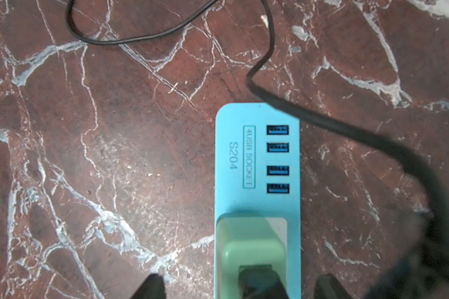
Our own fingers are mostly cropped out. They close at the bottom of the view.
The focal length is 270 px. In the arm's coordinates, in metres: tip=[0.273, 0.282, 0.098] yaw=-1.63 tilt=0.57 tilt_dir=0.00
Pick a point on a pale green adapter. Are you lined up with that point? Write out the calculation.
Pale green adapter: pixel (253, 243)
Spot straight below the gripper: (241, 272)
Gap right in the image ≈ 0.004 m
Gap up in the image ≈ 0.010 m
Image right, in the arm's axes = (cos(yaw), sin(yaw)) = (cos(-1.63), sin(-1.63)) = (-0.059, -0.998)
Image up, in the arm's axes = (-sin(yaw), cos(yaw)) = (0.998, -0.059)
Move = gap right × image right + gap up × image up = 0.004 × (-0.059, -0.998) + 0.010 × (0.998, -0.059) = (0.010, -0.005) m
Target = tip + move = (0.273, 0.282) + (0.010, -0.005) = (0.283, 0.277) m
Length of the move = √(0.010² + (-0.005)²) = 0.011 m
Lined up (within 0.02 m)? 0.011 < 0.02, so yes
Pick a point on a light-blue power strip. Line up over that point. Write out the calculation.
Light-blue power strip: pixel (257, 156)
Spot straight below the gripper: (241, 272)
Gap right in the image ≈ 0.007 m
Gap up in the image ≈ 0.045 m
Image right, in the arm's axes = (cos(yaw), sin(yaw)) = (cos(-1.63), sin(-1.63)) = (-0.059, -0.998)
Image up, in the arm's axes = (-sin(yaw), cos(yaw)) = (0.998, -0.059)
Move = gap right × image right + gap up × image up = 0.007 × (-0.059, -0.998) + 0.045 × (0.998, -0.059) = (0.044, -0.010) m
Target = tip + move = (0.273, 0.282) + (0.044, -0.010) = (0.317, 0.272) m
Length of the move = √(0.044² + (-0.010)²) = 0.045 m
Lined up already (within 0.02 m)? 0.045 ≥ 0.02, so no
